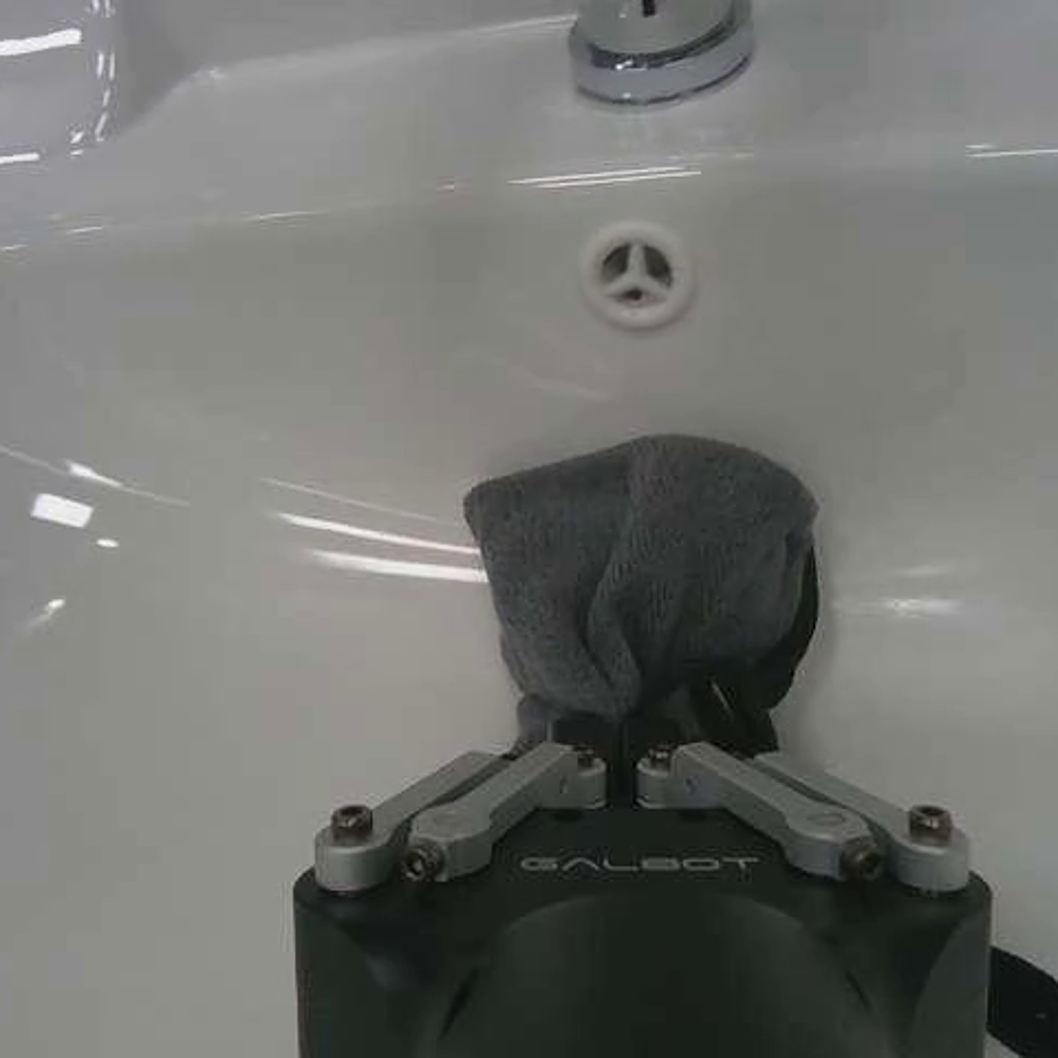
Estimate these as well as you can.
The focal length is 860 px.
To fit around the drain, the fingers should spread three centimetres.
The drain appears at a camera distance of twenty-one centimetres.
The depth at the faucet is twenty-two centimetres.
